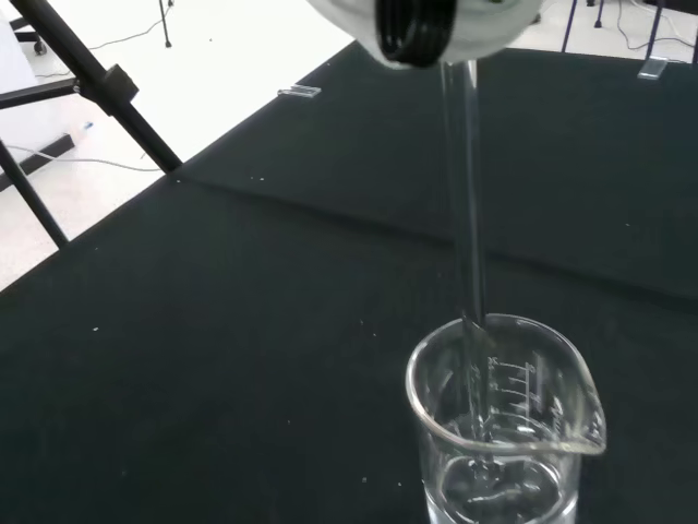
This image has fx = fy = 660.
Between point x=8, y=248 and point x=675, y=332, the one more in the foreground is point x=675, y=332.
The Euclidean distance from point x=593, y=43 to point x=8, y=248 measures 85.3 inches.
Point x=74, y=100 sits 109.5 inches from the camera.
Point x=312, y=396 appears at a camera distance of 15.2 inches.
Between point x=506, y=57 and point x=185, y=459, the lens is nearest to point x=185, y=459.
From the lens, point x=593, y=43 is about 100.0 inches away.
